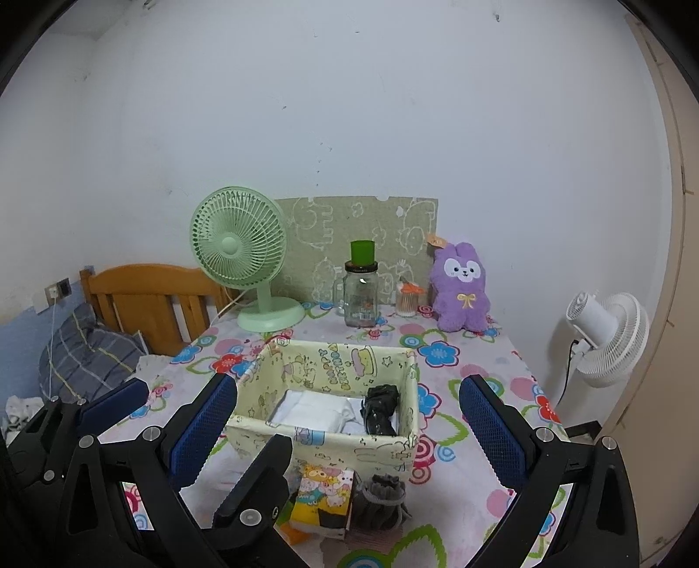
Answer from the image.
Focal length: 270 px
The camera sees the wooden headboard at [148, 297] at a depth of 31.3 in.
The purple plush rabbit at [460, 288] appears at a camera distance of 22.0 in.
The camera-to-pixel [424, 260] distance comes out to 26.4 in.
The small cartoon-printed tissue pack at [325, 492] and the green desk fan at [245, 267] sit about 16.6 in from each other.
